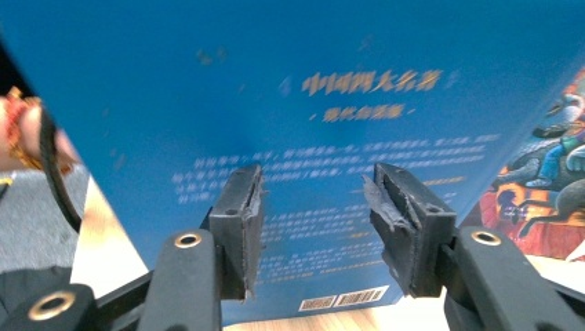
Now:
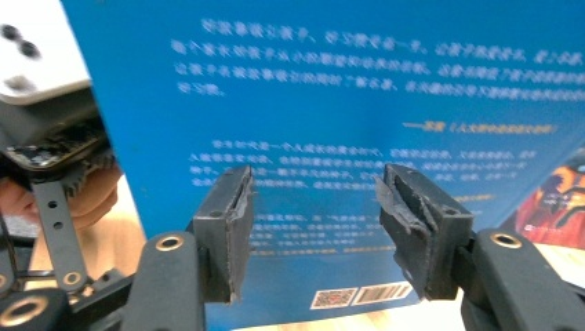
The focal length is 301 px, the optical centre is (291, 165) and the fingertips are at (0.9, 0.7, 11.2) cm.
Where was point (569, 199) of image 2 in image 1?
[525, 211]
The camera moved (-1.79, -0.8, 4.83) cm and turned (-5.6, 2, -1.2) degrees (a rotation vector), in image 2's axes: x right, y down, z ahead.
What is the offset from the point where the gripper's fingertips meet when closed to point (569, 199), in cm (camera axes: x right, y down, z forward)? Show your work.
Same point in image 1: (525, 211)
Lens distortion: small
Without the rotation = (525, 211) rotated by (5.6, -2, 1.2) degrees = (506, 185)
Parallax in x = 506 - 569 = -63 px
Pixels from centre = 506 - 291 = 215 px
Depth = (focal length · move right - pixels from centre · move ahead) / parallax = (301 · (-1.79) - 215 · 4.83) / (-63) = (-538.79 - 1038.45) / (-63) = -1577.24 / (-63) = 25.0 cm
Right of the camera = (x - centre x) · depth / focal length = (569 - 291) · 25.0 / 301 = 23.1 cm
Down from the camera = (y - centre y) · depth / focal length = (199 - 165) · 25.0 / 301 = 2.8 cm
From the fingertips = (right, down, depth) - fingertips = (23.1, 2.8, 25.0) - (0.9, 0.7, 11.2) = (22.2, 2.1, 13.8) cm
Between the fingers? no
